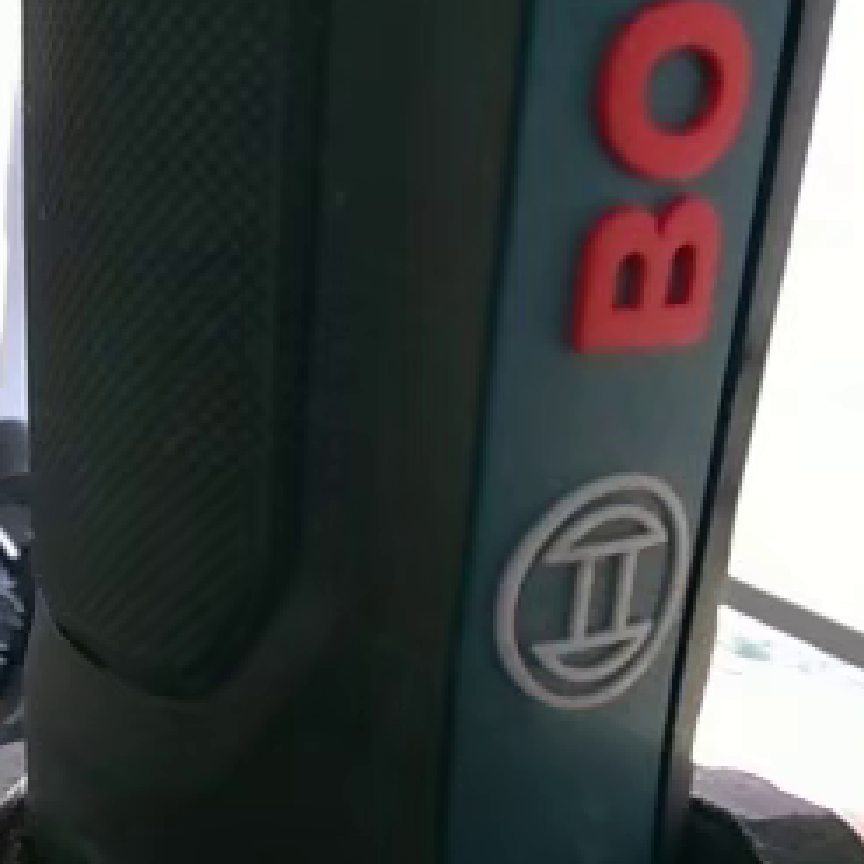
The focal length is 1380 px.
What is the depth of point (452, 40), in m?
0.053
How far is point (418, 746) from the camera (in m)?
0.062
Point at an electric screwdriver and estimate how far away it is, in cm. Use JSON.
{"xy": [421, 96], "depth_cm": 5.4}
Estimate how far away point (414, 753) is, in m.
0.063
